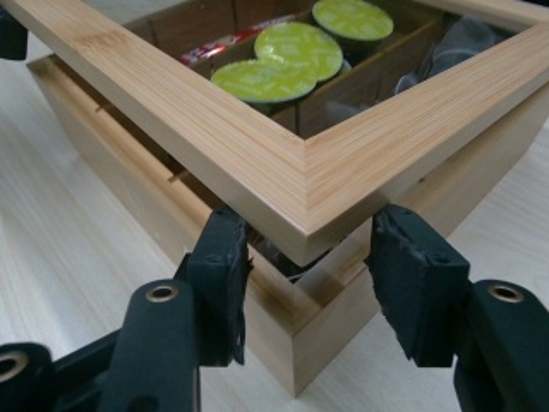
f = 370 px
Checking the spot at pixel x=38, y=45 against the spot at pixel x=484, y=308, the farther from the camera turns out to be the spot at pixel x=38, y=45.
Of the spot at pixel x=506, y=277 and the spot at pixel x=416, y=23, the more distant from the viewpoint is the spot at pixel x=416, y=23.
In camera coordinates, the spot at pixel x=438, y=158 has a depth of 0.105 metres.
Of the spot at pixel x=345, y=273 and the spot at pixel x=477, y=357, the lower depth value goes to the spot at pixel x=477, y=357.
